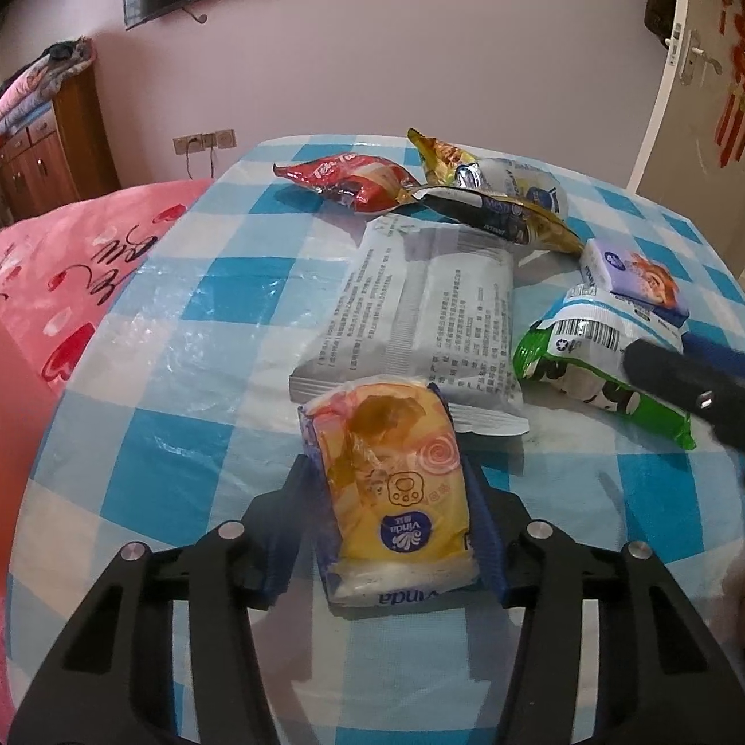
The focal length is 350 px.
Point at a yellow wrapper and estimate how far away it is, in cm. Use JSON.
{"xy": [386, 438], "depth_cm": 12.0}
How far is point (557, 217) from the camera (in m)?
0.216
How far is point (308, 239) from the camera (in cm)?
21.5
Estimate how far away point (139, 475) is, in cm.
12.1
